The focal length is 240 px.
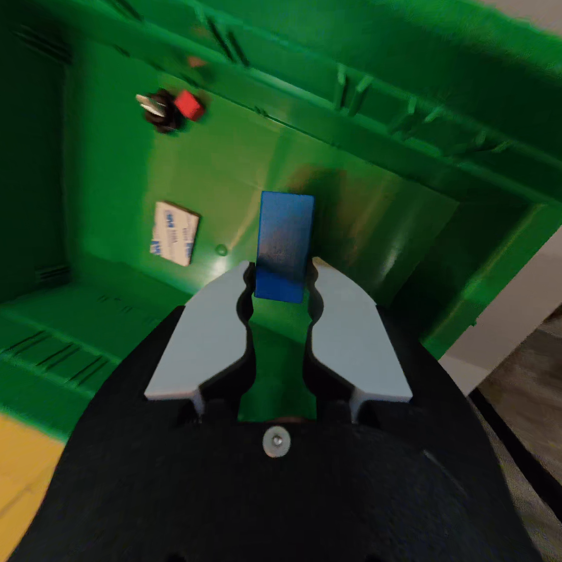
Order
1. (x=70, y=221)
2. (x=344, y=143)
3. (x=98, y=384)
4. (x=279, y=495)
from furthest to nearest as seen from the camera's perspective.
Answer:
(x=70, y=221)
(x=98, y=384)
(x=344, y=143)
(x=279, y=495)

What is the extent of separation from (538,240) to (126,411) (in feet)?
0.538

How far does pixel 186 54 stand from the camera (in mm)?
103

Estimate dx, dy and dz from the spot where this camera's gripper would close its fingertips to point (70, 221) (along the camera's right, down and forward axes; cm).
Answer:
(-17.3, -4.0, 5.1)

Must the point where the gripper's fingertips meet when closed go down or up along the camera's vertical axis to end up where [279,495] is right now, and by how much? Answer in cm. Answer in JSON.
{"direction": "down", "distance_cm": 4.8}

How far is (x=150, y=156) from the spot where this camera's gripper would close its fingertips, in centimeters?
12.0

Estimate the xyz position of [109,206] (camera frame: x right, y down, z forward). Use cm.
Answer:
(-13.4, -5.8, 18.4)

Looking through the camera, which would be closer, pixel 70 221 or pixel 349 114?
pixel 349 114

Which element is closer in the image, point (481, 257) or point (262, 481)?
point (262, 481)

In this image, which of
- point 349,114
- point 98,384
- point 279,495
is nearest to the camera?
point 279,495

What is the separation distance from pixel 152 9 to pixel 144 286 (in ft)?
0.576

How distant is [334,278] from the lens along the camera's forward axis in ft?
0.360

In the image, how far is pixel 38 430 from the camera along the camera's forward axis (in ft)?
0.435

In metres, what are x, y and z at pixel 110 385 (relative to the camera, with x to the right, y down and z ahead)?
(-0.047, 0.029, 0.065)

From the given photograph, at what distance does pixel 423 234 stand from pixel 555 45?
116 millimetres

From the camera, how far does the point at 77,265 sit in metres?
0.211

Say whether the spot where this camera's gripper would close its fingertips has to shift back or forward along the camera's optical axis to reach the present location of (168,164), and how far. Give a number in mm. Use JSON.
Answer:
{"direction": "forward", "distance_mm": 20}

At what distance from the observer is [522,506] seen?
1.234m

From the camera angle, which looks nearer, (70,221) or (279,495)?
(279,495)

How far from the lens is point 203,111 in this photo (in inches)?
5.72

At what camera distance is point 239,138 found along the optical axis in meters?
0.150

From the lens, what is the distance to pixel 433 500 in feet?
0.138

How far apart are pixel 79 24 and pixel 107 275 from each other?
0.163m

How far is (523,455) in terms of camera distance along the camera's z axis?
42.8 centimetres

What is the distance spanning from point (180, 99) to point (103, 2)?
0.157 feet

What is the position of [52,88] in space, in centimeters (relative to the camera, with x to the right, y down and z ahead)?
(-14.7, -12.4, 15.2)
